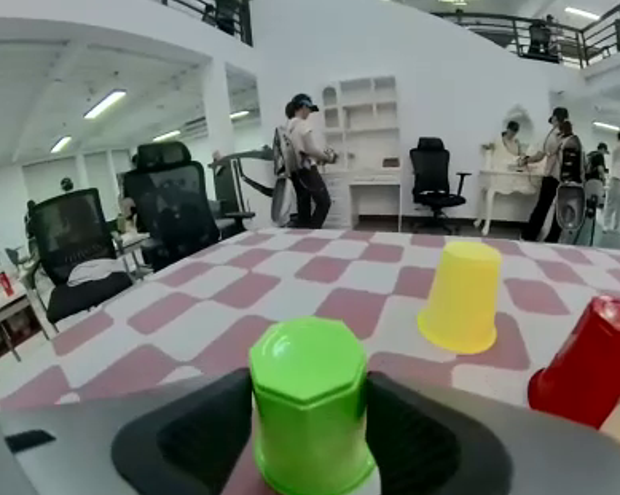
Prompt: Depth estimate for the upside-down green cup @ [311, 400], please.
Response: Somewhere near 6.7 centimeters.

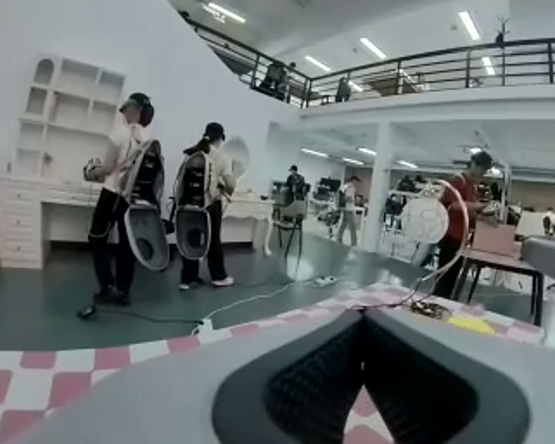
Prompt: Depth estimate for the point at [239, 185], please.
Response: Somewhere near 377.6 centimeters.

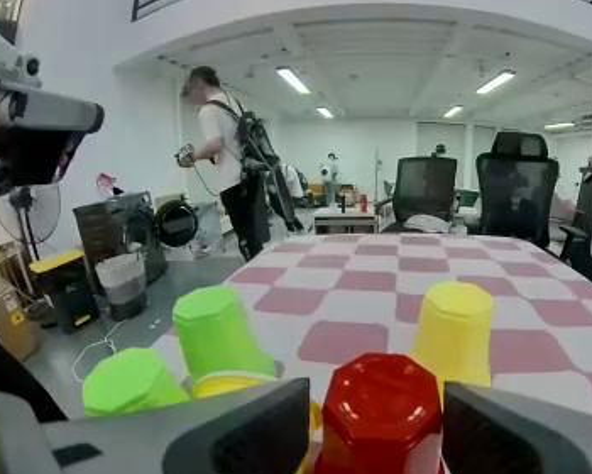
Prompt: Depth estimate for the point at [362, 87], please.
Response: Somewhere near 465.2 centimeters.

